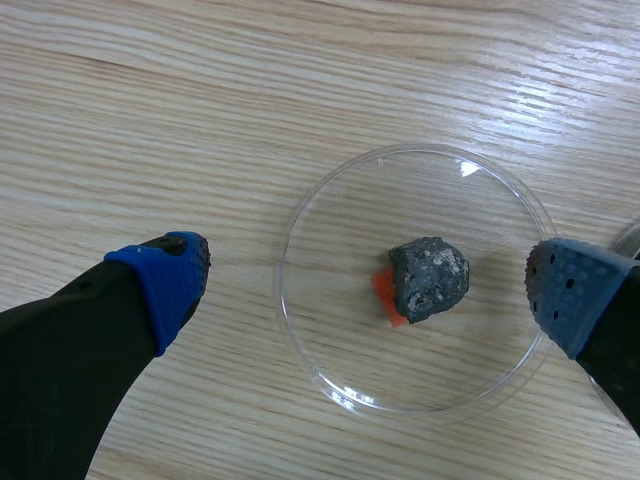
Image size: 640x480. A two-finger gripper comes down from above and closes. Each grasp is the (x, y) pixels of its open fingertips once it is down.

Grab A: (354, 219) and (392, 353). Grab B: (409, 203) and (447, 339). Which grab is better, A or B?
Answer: B

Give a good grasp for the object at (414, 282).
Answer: [[375, 333], [472, 220]]

